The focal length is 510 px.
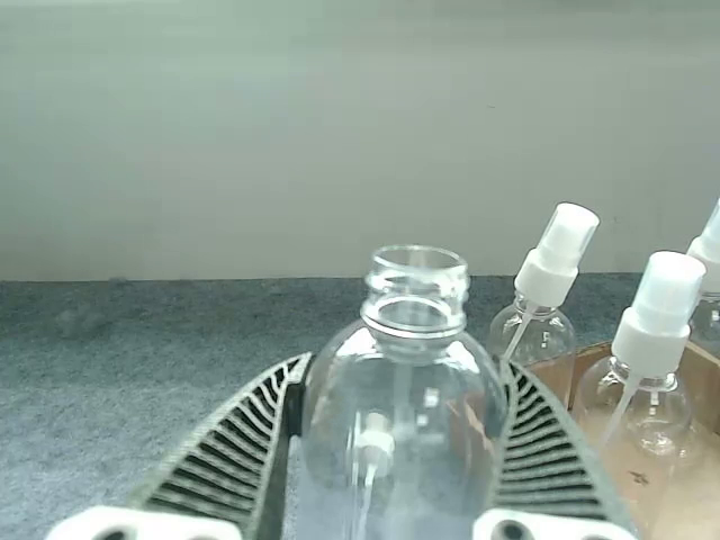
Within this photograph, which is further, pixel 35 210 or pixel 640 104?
pixel 35 210

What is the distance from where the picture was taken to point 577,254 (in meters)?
0.216

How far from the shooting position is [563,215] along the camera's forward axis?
21.3 cm

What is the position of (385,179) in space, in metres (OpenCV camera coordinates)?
(0.011, -0.082, 0.455)

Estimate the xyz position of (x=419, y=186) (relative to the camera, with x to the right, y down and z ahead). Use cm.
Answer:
(4.1, -7.6, 45.7)

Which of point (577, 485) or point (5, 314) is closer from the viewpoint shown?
point (577, 485)

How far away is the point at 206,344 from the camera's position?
1.320ft

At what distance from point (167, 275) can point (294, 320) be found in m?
0.163

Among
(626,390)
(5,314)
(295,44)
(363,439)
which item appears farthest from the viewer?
(5,314)

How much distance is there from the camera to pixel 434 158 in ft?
1.459

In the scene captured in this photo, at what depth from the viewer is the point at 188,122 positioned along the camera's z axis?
44.0 centimetres

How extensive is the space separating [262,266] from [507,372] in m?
0.407

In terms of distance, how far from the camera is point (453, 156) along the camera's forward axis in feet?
1.456

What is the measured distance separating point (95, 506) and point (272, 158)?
0.295 meters

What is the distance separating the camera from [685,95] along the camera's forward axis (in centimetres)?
41.2

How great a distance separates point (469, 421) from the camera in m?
0.105

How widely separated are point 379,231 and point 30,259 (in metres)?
0.351
